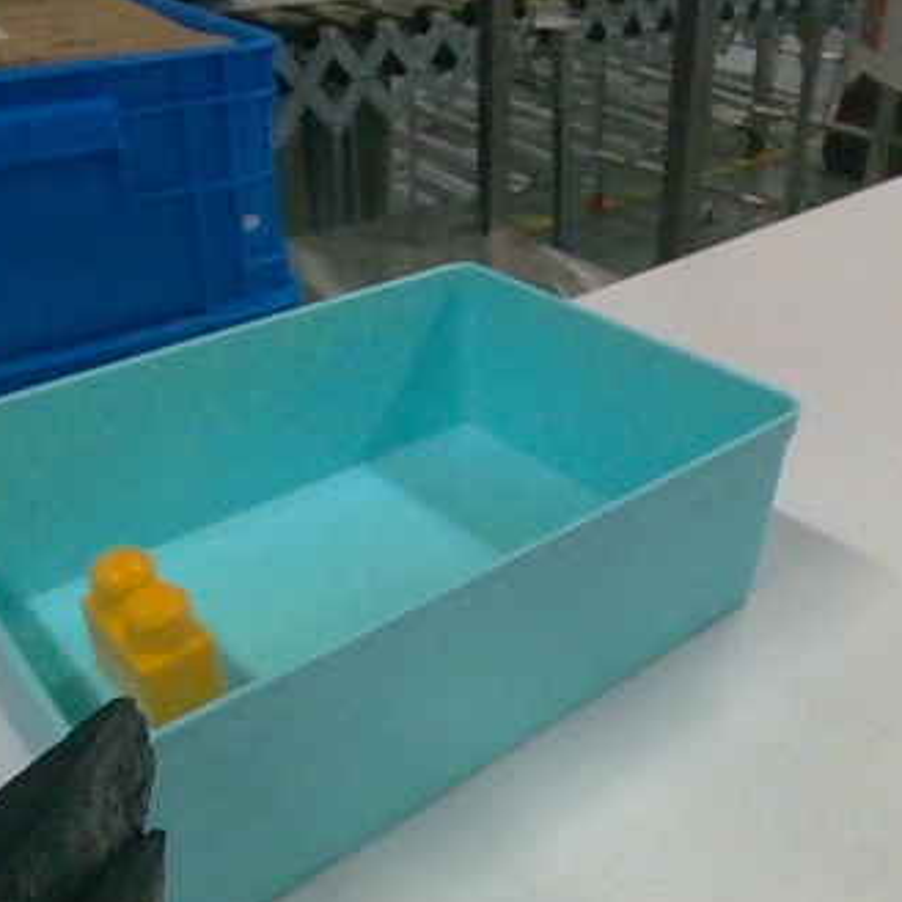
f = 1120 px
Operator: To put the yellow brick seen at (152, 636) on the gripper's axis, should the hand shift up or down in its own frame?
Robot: down
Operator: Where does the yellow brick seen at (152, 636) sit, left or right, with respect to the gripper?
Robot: left
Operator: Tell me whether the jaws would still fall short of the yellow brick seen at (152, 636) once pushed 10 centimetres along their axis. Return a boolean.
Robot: true
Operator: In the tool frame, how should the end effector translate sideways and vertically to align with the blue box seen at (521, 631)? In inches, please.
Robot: 0.2 inches left, 7.2 inches down
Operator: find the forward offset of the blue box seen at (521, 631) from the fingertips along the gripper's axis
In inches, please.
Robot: approx. 9.3 inches
